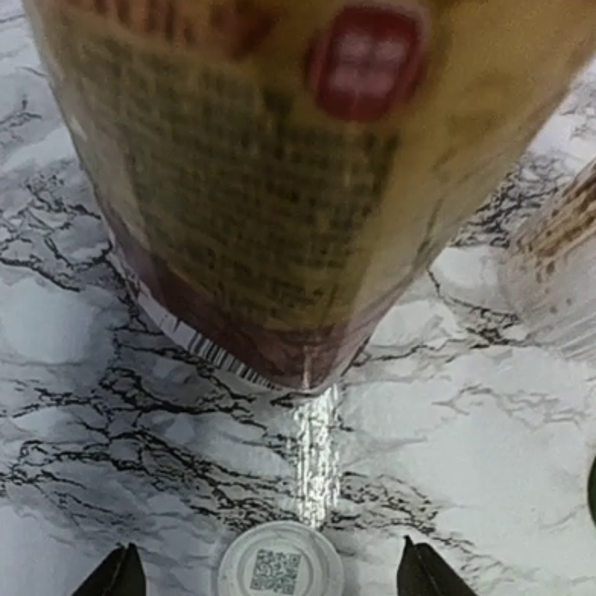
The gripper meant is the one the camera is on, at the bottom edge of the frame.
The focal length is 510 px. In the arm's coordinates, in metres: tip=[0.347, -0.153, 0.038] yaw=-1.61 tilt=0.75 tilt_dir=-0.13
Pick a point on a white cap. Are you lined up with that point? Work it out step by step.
White cap: at (282, 573)
Going straight down, the gripper lands at: (261, 548)
Offset right in the image ≈ 0.005 m
Offset up in the image ≈ -0.008 m
Image right, in the arm's axes = (cos(yaw), sin(yaw)) = (cos(-1.61), sin(-1.61)) = (-0.039, -0.999)
Image up, in the arm's axes = (-sin(yaw), cos(yaw)) = (0.999, -0.039)
Move = offset right · image right + offset up · image up = 0.005 · (-0.039, -0.999) + (-0.008) · (0.999, -0.039) = (-0.008, -0.005) m
New position = tip + move = (0.347, -0.153) + (-0.008, -0.005) = (0.339, -0.158) m
Length of the move = √((-0.008)² + (-0.005)²) = 0.009 m
Lined up (within 0.02 m)? 0.009 < 0.02, so yes
